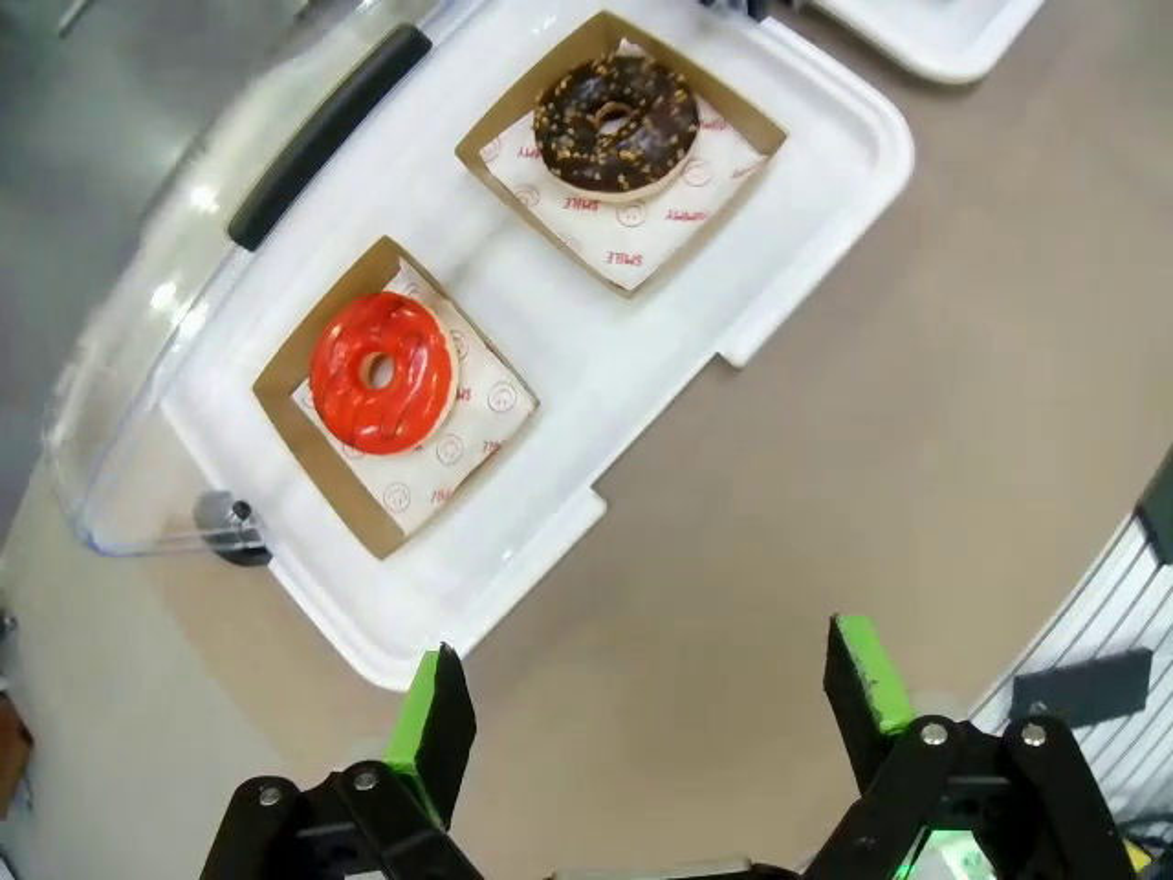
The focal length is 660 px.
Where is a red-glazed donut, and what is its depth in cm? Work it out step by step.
Location: (385, 420)
Edge pixels: (383, 292), (383, 453)
Apparent size = 453 - 292 = 161 px
True size ≈ 9.2 cm
Distance from the camera = focal length · true size / apparent size = 660 · 9.2 / 161 = 37.7 cm
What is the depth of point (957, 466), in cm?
33.7
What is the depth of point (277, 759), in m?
0.420
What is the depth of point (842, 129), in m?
0.335
